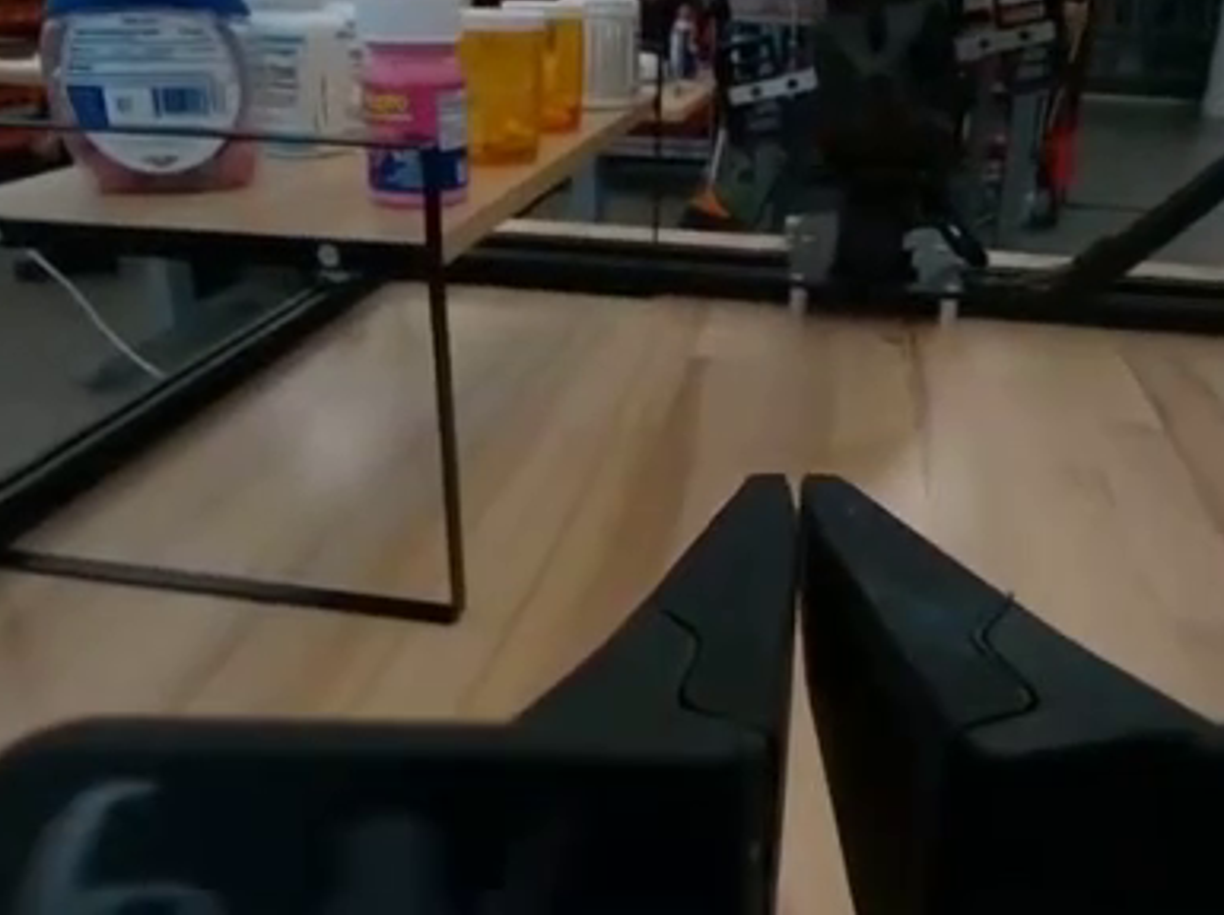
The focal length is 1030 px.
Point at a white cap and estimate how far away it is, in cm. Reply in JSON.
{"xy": [408, 14], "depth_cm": 36.1}
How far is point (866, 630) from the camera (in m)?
0.080
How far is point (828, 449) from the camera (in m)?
0.541
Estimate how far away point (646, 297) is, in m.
0.772
